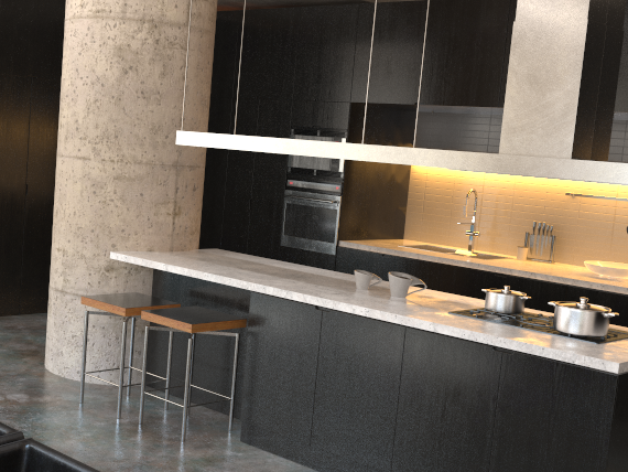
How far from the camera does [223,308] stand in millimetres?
6267

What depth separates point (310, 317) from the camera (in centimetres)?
535

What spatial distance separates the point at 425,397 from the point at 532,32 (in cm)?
184

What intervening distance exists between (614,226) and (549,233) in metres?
0.57

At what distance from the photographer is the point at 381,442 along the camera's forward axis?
16.6ft

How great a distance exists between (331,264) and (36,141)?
2.90 metres

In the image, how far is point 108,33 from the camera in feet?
21.3

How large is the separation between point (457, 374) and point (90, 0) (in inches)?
142

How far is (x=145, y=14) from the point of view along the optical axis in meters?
6.49

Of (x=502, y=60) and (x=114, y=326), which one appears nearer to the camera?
(x=114, y=326)

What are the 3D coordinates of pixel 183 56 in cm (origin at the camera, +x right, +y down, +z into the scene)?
(-89, -122, 666)

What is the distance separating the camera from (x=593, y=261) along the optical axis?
26.1 ft

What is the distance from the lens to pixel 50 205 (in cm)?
897

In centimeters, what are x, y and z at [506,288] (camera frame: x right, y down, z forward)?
(102, 28, 531)

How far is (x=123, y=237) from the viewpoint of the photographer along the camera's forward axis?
6611 millimetres

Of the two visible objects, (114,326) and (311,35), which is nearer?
(114,326)

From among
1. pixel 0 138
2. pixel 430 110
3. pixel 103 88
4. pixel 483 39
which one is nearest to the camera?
pixel 103 88

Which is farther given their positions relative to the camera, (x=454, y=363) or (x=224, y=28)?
(x=224, y=28)

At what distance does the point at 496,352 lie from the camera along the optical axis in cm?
462

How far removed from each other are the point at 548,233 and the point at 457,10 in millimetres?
2013

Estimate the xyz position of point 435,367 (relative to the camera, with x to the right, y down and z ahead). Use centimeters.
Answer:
(59, 64, 483)

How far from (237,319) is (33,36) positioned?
13.6 feet

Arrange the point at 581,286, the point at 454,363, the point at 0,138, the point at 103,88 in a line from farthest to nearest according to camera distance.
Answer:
the point at 0,138, the point at 581,286, the point at 103,88, the point at 454,363
